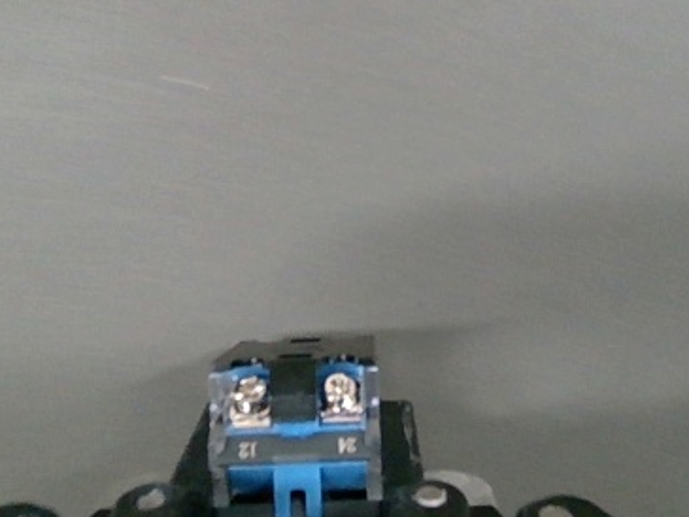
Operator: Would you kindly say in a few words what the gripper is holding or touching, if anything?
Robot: A blue and black electrical part
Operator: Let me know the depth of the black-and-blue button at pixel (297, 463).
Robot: 122 mm
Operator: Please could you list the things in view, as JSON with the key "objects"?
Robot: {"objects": ["blue and black electrical part with two screws", "black gripper parts", "plain grey surface"]}
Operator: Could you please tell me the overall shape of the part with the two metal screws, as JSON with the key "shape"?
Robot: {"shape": "boxy"}
